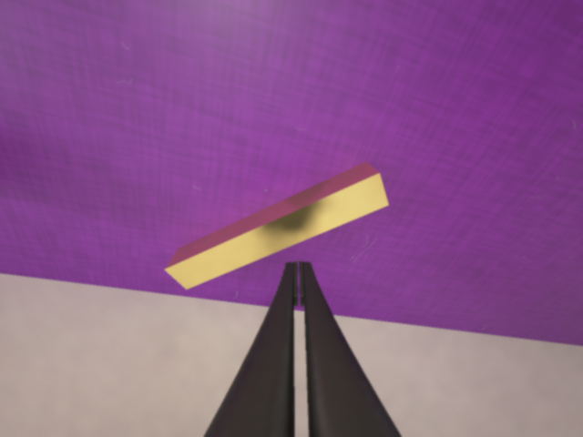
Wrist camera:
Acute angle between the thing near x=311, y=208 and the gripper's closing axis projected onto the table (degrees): 24°
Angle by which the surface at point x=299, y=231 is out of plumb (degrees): 90°
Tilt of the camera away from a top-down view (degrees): 31°
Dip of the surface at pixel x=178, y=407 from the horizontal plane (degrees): 90°
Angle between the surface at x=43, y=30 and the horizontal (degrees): 0°
